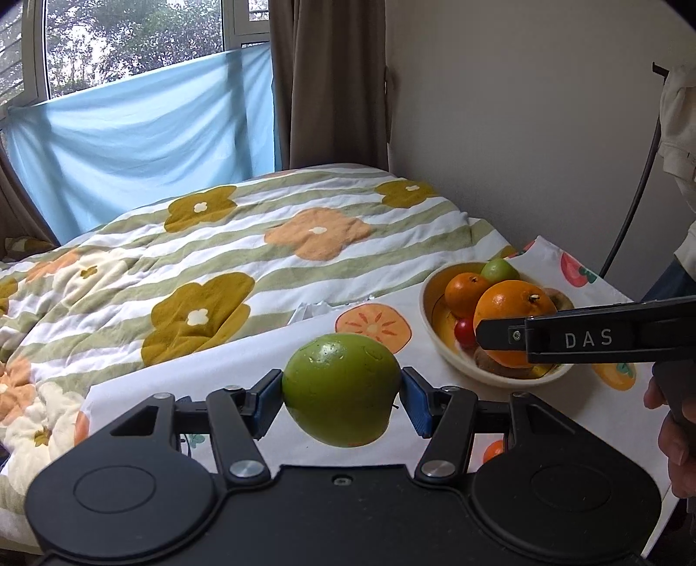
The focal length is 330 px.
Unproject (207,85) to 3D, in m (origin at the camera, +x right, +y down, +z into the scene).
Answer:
(-0.599, -0.963, 1.110)

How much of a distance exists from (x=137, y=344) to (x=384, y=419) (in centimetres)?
66.1

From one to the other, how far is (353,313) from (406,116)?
4.029 ft

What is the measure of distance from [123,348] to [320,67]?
1275mm

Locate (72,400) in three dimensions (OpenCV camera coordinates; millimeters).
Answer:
(-554, 201, 468)

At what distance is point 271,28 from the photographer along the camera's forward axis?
975 mm

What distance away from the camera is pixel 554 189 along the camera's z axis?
0.79 meters

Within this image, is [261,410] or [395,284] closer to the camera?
[261,410]

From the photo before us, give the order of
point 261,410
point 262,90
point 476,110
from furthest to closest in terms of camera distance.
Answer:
1. point 262,90
2. point 476,110
3. point 261,410

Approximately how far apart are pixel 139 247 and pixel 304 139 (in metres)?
0.85

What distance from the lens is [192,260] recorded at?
80.5 centimetres

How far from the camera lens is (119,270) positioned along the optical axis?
0.78 m

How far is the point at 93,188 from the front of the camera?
1084mm

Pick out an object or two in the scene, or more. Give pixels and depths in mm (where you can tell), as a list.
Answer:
- hanging garment (678, 122)
- green apple (342, 387): 121 mm
- wall (522, 109): 764 mm
- small orange fruit (493, 450)
- white fruit-print cloth (217, 374): 316 mm
- black cable (634, 204)

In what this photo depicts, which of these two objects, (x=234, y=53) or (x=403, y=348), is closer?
(x=403, y=348)

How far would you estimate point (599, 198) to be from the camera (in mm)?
659

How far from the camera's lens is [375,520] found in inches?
1.90

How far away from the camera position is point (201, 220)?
967 millimetres
